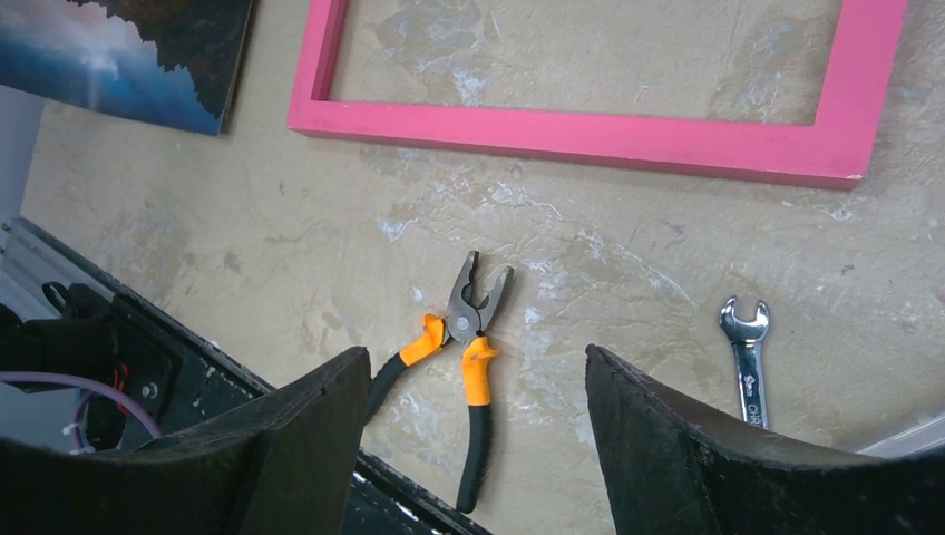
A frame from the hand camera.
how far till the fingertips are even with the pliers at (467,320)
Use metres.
0.085

